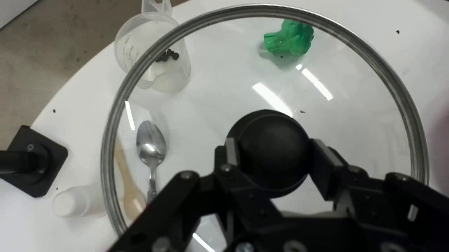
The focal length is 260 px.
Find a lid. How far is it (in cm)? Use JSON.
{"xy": [334, 86], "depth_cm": 35.6}
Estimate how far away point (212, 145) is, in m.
0.357
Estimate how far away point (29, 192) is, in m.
0.364
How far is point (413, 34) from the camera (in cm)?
35.9
